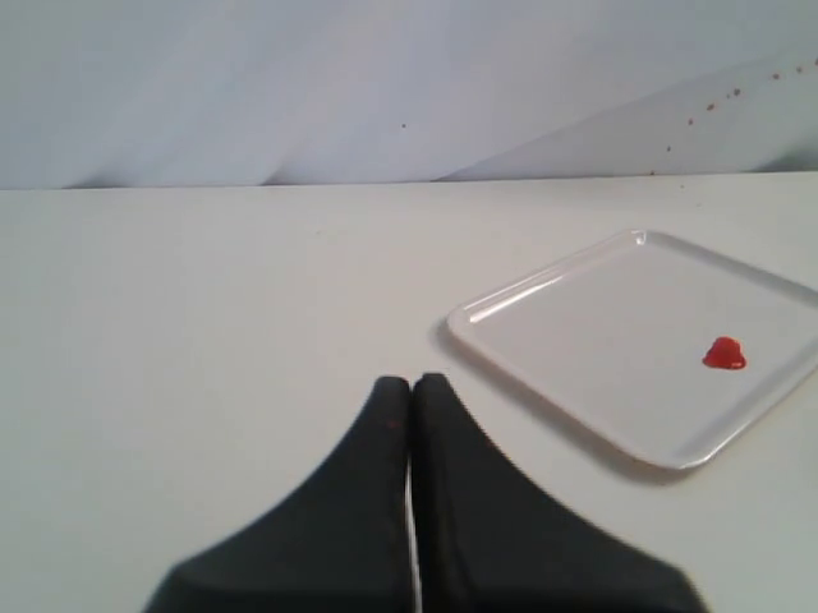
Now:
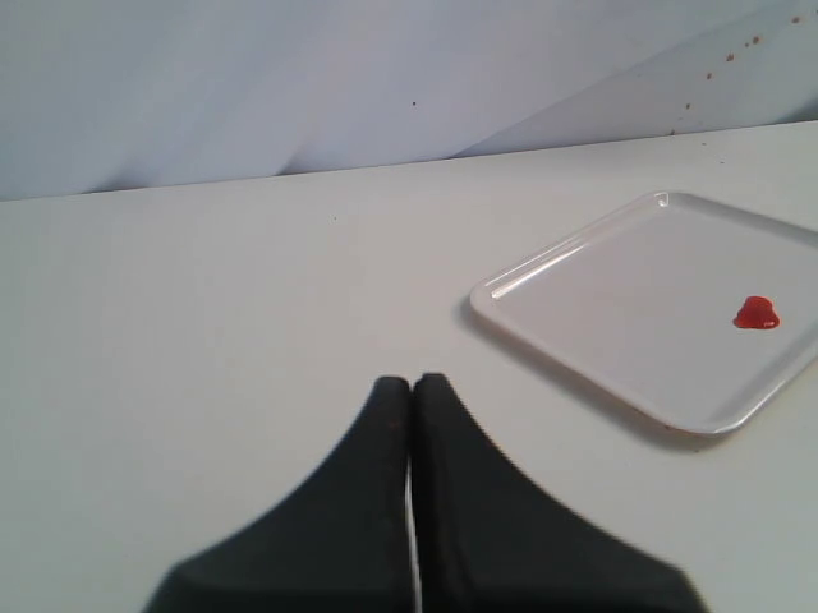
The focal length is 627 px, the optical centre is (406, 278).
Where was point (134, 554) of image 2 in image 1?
[90, 559]
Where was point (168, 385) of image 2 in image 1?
[136, 387]
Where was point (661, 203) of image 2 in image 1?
[638, 241]
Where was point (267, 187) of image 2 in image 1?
[251, 196]
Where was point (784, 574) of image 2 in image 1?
[741, 611]
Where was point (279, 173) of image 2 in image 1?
[265, 182]
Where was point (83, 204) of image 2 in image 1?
[62, 200]
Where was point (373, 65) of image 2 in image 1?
[367, 85]
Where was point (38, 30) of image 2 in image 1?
[33, 22]
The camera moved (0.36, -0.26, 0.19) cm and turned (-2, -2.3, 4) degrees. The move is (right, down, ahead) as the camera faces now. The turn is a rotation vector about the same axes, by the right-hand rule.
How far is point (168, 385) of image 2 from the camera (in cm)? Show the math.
In image 1: (136, 387)
Lens distortion: small
Without the rotation = (136, 387) rotated by (2, 2.3, -4) degrees = (174, 380)
Parallax in x = 174 - 168 = 6 px, too small to triangulate
Estimated depth ≈ 40.4 cm
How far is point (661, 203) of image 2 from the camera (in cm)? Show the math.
In image 1: (638, 241)
Lens distortion: small
Without the rotation = (638, 241) rotated by (2, 2.3, -4) degrees = (664, 201)
Parallax in x = 664 - 661 = 3 px, too small to triangulate
Estimated depth ≈ 54.6 cm
